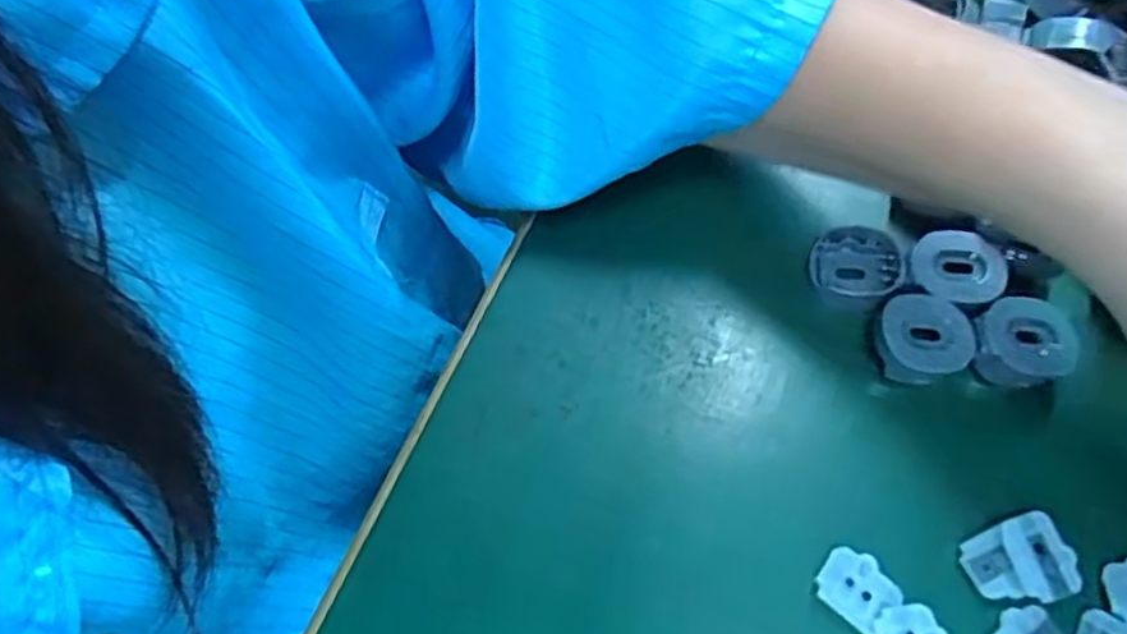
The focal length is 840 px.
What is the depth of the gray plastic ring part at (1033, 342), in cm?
25.9
